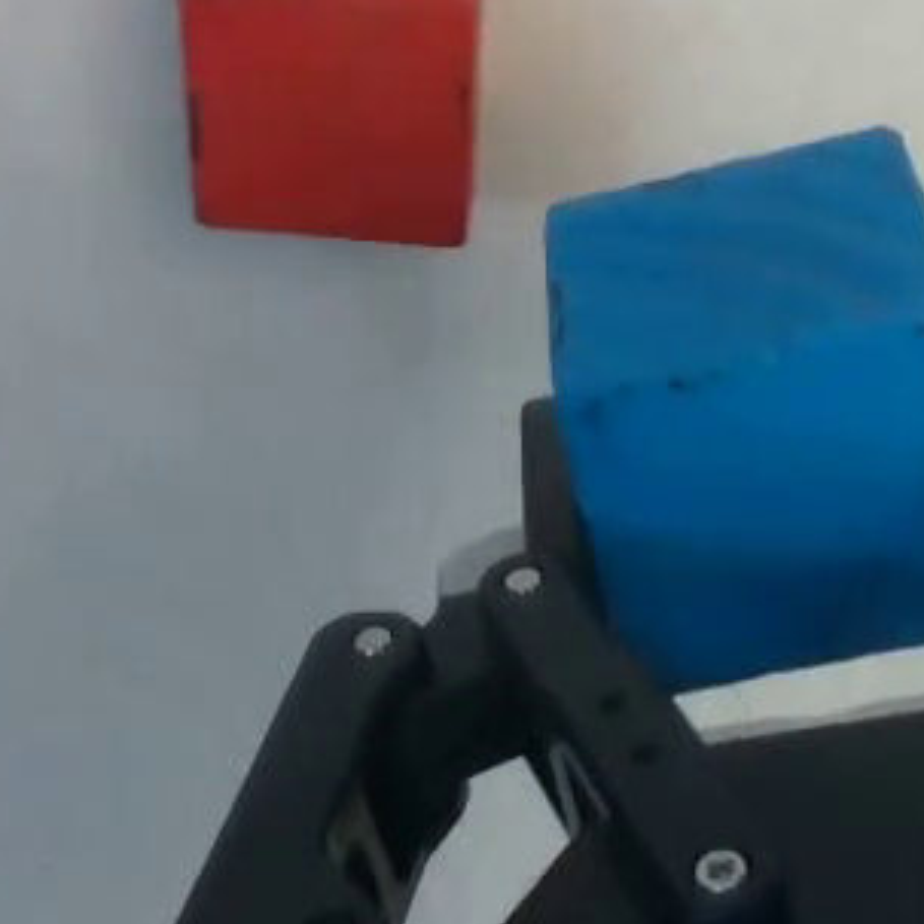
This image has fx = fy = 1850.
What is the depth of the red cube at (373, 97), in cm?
31.9
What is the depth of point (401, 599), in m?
0.452
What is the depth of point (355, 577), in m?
0.448
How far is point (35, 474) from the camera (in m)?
0.430
